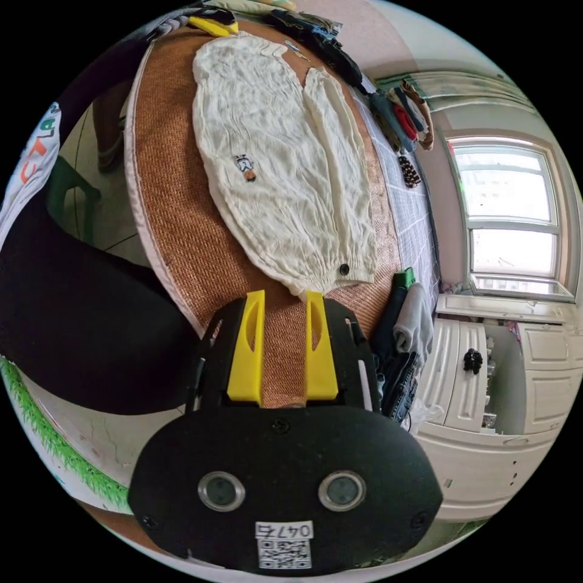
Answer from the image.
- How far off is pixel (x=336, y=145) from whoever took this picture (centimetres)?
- 38 cm
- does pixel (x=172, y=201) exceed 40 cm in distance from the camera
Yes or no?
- no
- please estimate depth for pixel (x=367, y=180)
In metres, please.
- 0.52 m
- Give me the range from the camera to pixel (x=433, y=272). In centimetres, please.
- 212 cm
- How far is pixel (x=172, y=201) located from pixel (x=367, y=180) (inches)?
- 25 in
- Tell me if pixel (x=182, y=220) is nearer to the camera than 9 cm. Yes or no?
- no
